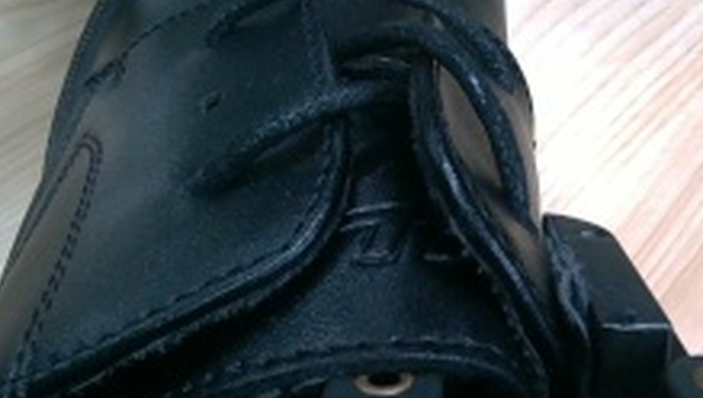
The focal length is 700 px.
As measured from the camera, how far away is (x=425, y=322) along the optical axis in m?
0.076

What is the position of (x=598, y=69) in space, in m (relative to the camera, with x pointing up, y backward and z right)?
(0.049, -0.258, 0.093)

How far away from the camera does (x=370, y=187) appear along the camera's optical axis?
0.088 meters

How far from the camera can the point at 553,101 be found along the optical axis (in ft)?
0.818

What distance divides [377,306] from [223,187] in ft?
0.078

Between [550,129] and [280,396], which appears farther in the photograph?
[550,129]

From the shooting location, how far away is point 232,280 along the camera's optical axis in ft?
0.252

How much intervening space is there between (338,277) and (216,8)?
0.047m

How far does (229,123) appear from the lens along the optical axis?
0.092m

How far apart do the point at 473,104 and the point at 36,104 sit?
0.543 feet

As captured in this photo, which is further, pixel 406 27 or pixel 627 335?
pixel 406 27

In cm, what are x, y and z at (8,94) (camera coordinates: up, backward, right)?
(3.0, -22.0, -9.9)

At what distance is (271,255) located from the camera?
79mm

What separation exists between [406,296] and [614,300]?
0.080 ft

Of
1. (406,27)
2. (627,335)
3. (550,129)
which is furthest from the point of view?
(550,129)

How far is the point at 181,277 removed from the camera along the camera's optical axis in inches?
3.09

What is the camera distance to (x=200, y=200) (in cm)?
8.6

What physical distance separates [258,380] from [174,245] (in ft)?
0.061

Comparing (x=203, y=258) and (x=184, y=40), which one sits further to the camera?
(x=184, y=40)

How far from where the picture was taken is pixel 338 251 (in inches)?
3.28

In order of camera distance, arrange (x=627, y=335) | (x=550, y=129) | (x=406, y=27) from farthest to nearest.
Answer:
(x=550, y=129), (x=406, y=27), (x=627, y=335)

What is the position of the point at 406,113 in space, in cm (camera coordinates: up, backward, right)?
(1.1, -9.2, 0.7)

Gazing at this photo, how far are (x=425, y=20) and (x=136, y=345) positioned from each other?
0.059 metres
